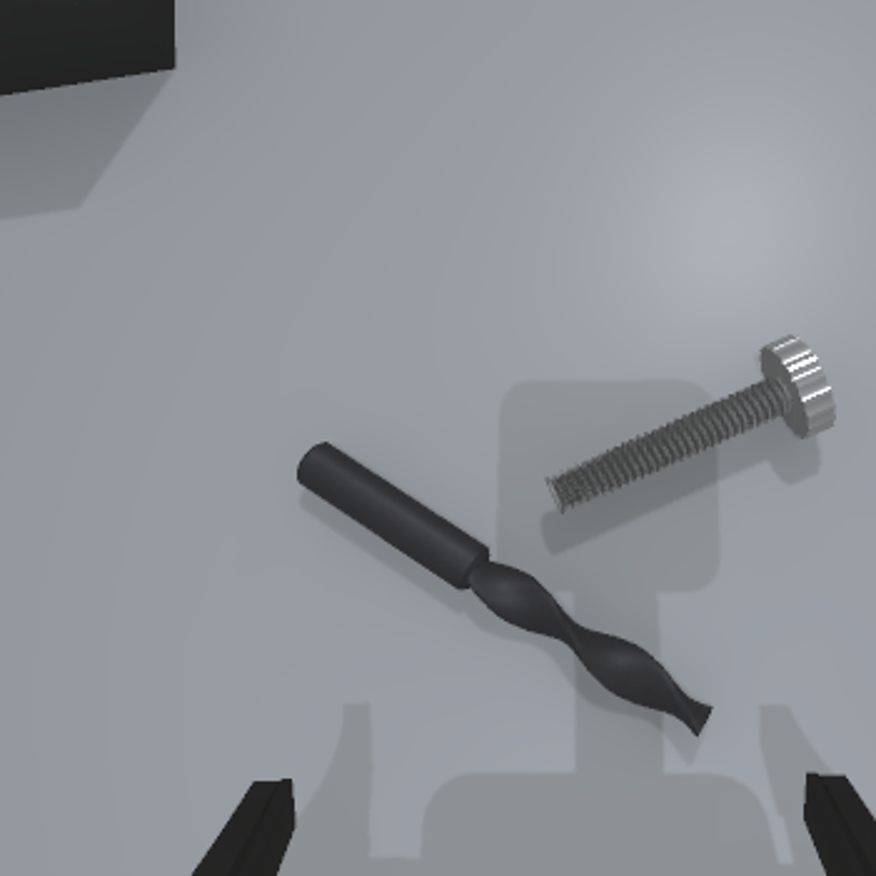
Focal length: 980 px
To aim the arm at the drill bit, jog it 1.1cm to the left and 1.1cm up.
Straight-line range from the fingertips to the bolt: 8.6cm.
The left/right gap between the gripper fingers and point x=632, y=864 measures 1.5cm to the right.
